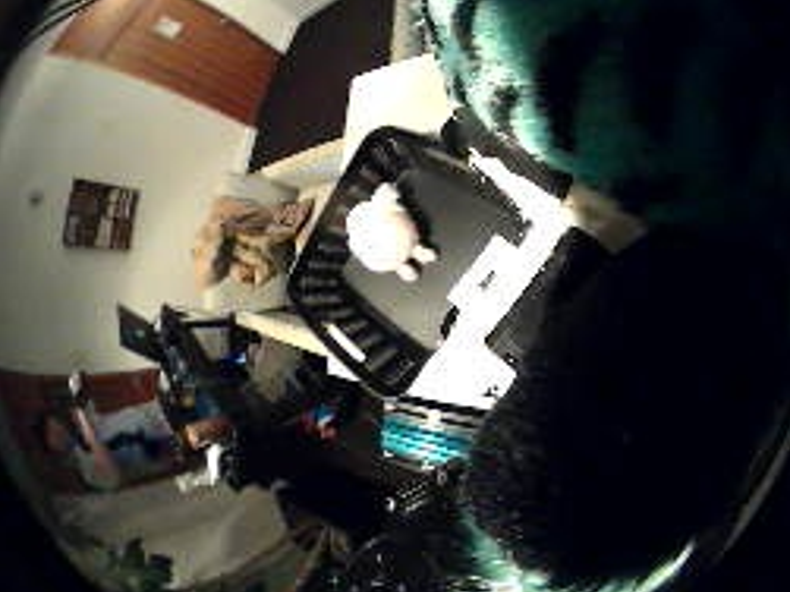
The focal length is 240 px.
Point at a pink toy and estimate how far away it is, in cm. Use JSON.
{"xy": [385, 240], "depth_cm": 38.8}
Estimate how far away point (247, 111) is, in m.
2.11
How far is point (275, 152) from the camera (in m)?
2.00
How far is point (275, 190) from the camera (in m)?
1.06
